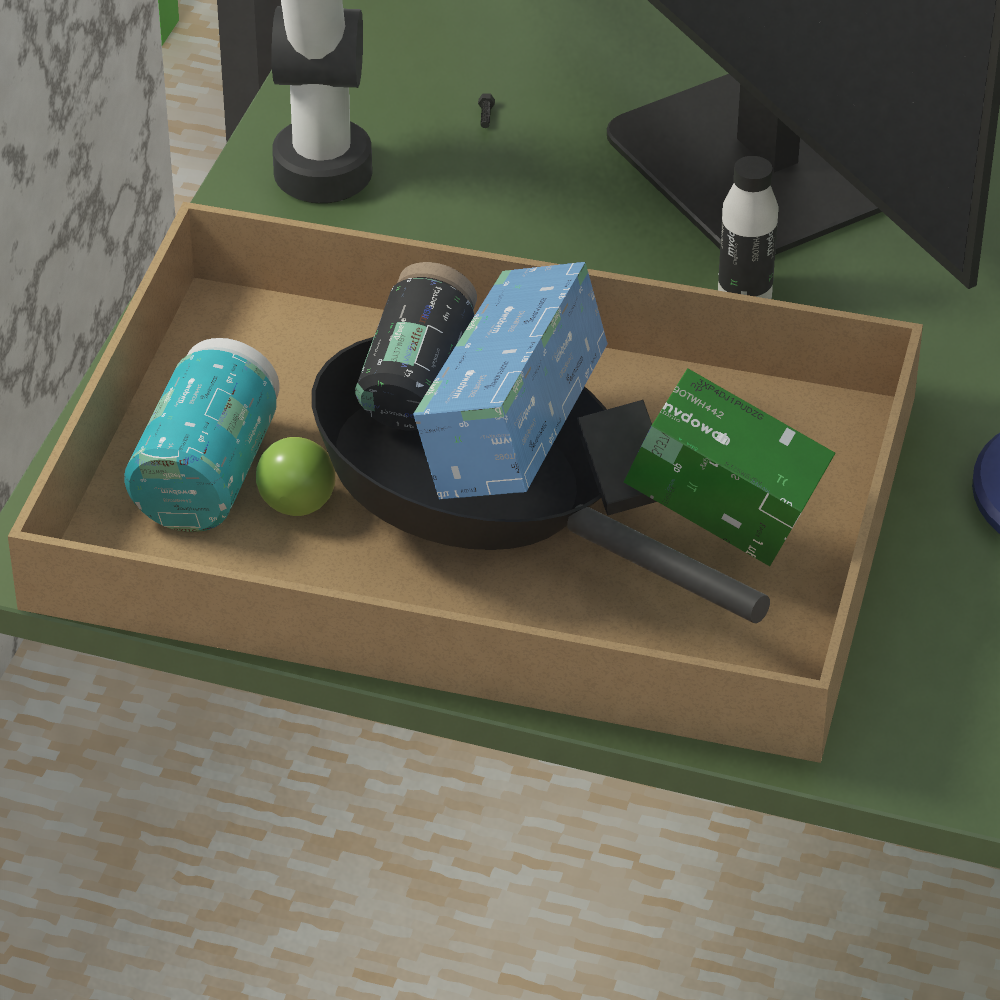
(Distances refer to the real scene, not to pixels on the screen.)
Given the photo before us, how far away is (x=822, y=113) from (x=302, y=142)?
43.4 cm

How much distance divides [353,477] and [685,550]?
0.259 m

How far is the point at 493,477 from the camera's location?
2.441 m

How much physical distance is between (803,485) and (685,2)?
604 millimetres

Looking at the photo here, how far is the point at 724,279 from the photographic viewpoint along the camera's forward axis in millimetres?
2745

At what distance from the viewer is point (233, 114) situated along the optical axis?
418.3cm

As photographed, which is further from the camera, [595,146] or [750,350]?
[595,146]

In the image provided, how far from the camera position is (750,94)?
285.8 cm

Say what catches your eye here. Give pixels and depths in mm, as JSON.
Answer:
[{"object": "jar", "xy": [203, 436], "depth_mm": 2522}, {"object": "box", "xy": [511, 381], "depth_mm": 2439}]

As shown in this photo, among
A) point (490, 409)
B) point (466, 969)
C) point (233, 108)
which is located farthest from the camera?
point (233, 108)

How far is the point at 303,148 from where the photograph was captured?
2.840 metres

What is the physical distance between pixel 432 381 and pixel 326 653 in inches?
9.05

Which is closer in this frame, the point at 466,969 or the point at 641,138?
the point at 641,138

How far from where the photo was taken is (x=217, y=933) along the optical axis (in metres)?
3.372

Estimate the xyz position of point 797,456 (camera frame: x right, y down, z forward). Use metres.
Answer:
(0.214, -0.031, 2.448)

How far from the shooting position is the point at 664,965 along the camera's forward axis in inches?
131.67

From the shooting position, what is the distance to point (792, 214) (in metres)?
2.831

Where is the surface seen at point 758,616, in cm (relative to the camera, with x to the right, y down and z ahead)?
(18.3, 8.2, 241.2)
